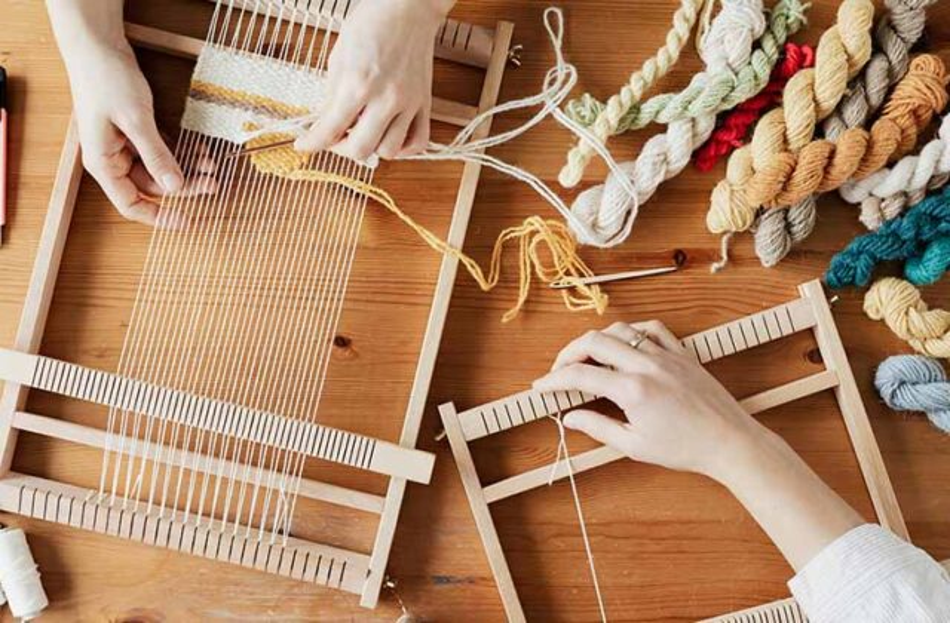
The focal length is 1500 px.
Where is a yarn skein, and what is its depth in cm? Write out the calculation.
Pixel: (840, 160)
Edge pixels: (756, 232), (944, 74)
Size in the image = √((944 − 756)² + (232 − 74)²) = 246 px
Actual size ≈ 19.1 cm
Distance from the camera = focal length × actual size / size in the image = 1500 × 19.1 / 246 = 116.5 cm
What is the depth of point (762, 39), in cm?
118.0
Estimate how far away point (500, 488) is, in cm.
116.4
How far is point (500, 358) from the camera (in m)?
1.194
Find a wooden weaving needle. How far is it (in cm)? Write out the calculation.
Pixel: (612, 276)
Edge pixels: (549, 285), (679, 267)
Size in the image = √((679 − 549)² + (285 − 267)²) = 131 px
Actual size ≈ 10.4 cm
Distance from the camera = focal length × actual size / size in the image = 1500 × 10.4 / 131 = 119.1 cm
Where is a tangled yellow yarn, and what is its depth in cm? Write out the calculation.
Pixel: (530, 235)
Edge pixels: (245, 146), (607, 300)
Size in the image = √((607 − 245)² + (300 − 146)²) = 393 px
Actual size ≈ 31.3 cm
Distance from the camera = focal length × actual size / size in the image = 1500 × 31.3 / 393 = 119.5 cm
